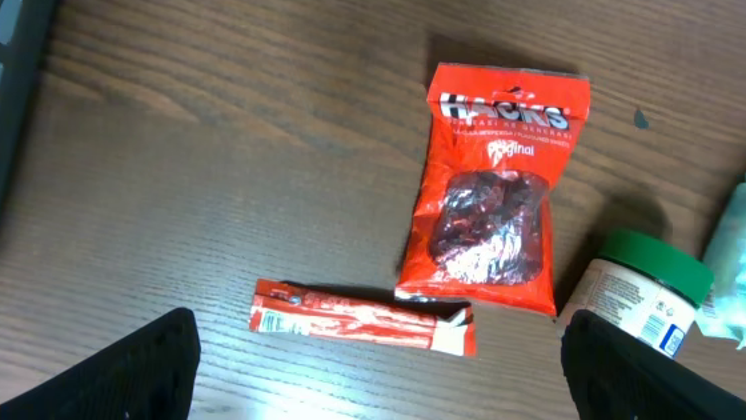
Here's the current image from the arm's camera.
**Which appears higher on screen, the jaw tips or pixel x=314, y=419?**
the jaw tips

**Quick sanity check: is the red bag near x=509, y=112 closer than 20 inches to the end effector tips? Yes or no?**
yes

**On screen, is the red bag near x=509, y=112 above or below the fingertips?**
above

